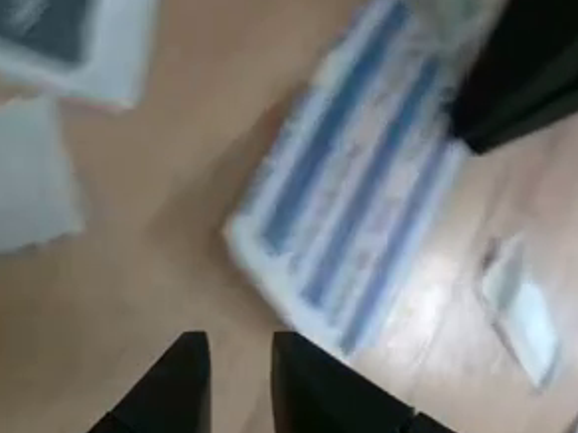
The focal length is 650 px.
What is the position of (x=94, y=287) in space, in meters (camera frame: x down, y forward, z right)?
(0.012, 0.103, -0.032)

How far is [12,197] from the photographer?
0.306 feet

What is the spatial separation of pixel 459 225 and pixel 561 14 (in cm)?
5.6

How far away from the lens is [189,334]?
102 millimetres

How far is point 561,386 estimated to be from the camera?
0.233m

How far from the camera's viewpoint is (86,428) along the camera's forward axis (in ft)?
0.335

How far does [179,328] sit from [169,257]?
1.3 cm

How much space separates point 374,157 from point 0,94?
0.090 metres

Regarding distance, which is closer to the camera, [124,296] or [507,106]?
[124,296]

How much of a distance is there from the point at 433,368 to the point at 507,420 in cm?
4.6

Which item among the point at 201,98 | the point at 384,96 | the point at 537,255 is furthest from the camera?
the point at 537,255

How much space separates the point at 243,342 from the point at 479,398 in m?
0.096

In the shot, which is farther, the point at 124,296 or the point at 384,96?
the point at 384,96

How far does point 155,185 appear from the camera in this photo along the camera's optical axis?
0.369 ft

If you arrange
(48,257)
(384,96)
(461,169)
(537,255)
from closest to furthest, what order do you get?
(48,257), (384,96), (461,169), (537,255)

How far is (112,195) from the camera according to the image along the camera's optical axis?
106mm

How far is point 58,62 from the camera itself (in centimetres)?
9.9

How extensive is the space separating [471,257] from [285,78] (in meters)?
0.084

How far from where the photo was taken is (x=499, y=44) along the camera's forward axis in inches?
6.67

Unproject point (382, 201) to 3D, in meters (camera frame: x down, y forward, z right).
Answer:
(-0.003, 0.160, 0.021)

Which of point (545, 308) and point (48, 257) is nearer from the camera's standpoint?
point (48, 257)

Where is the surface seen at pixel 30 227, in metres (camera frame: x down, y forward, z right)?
(0.002, 0.095, -0.040)

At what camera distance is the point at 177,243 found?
116 mm
